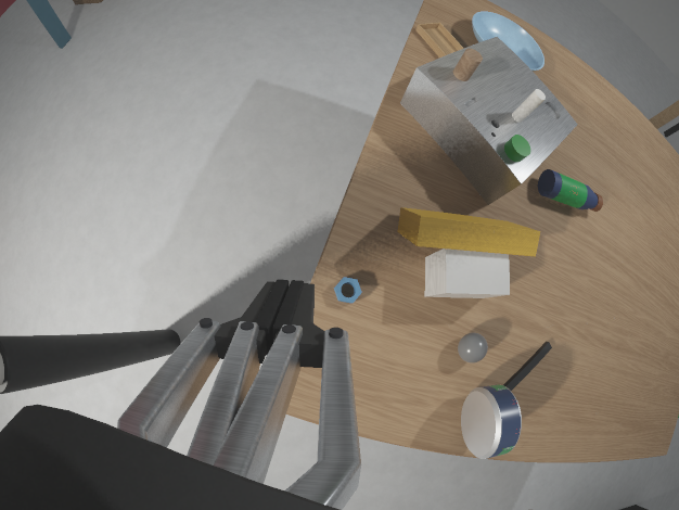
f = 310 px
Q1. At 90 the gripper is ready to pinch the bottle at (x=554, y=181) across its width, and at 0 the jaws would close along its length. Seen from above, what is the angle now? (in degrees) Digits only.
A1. 6

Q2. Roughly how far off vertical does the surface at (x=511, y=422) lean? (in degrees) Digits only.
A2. 76

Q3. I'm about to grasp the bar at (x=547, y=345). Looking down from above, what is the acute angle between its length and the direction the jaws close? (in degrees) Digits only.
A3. 35

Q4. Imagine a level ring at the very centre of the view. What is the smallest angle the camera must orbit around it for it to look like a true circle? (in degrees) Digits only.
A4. 13

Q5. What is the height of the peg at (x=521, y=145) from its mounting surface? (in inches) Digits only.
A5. 0.7

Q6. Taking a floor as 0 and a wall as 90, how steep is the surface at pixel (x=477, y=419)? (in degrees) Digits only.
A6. 90

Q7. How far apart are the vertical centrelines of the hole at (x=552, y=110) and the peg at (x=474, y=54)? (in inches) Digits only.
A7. 6.2

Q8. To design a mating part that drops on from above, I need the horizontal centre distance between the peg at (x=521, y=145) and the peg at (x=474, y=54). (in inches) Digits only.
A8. 4.8

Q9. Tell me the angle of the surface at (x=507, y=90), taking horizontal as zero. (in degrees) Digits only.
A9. 0

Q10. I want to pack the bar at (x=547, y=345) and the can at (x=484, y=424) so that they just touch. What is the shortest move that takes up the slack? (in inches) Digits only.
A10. 0.9

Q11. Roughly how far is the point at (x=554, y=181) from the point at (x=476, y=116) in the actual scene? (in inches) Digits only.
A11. 6.4

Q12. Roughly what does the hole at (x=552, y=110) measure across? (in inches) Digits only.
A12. 1.2

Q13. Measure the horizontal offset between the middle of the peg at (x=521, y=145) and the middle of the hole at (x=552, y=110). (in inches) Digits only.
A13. 5.5

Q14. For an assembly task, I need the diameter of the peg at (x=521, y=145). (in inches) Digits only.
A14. 1.1

